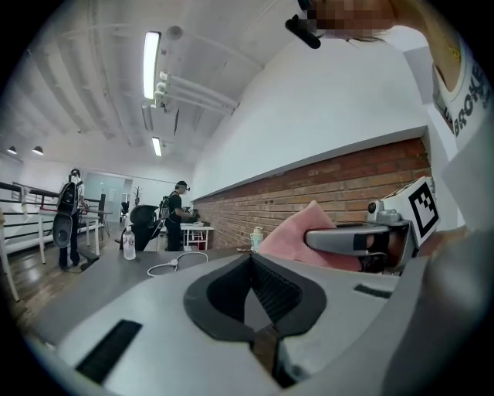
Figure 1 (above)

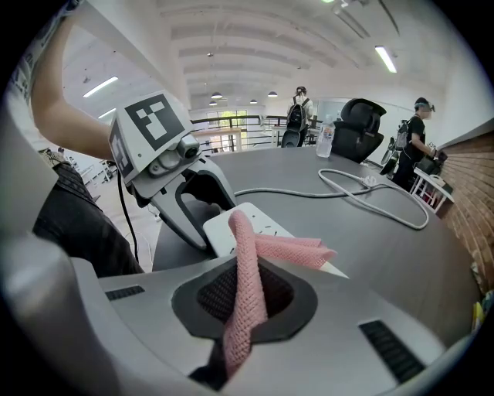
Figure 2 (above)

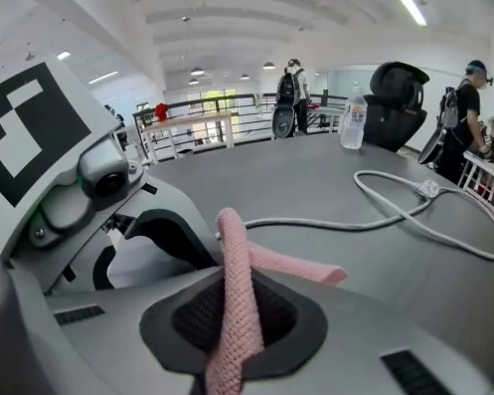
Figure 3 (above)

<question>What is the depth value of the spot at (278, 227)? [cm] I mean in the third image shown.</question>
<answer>19.3 centimetres.</answer>
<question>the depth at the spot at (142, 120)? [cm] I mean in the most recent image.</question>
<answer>224.4 centimetres.</answer>
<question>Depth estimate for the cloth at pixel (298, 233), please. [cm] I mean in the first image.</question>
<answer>13.9 centimetres.</answer>
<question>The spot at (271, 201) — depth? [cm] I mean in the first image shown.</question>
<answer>105.3 centimetres.</answer>
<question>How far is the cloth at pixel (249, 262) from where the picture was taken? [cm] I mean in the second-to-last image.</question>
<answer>8.3 centimetres.</answer>
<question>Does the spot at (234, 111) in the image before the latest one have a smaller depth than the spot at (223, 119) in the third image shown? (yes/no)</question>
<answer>No.</answer>
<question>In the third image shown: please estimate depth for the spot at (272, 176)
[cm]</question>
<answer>30.6 centimetres.</answer>
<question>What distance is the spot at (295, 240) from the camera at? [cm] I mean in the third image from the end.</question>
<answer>13.7 centimetres.</answer>
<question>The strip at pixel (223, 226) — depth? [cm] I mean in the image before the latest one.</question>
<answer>15.2 centimetres.</answer>
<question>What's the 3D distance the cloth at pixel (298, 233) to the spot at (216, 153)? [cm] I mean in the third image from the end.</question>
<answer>246.8 centimetres.</answer>
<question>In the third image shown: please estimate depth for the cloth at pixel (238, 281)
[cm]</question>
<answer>8.2 centimetres.</answer>
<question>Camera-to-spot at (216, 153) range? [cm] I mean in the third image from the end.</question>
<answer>230.3 centimetres.</answer>
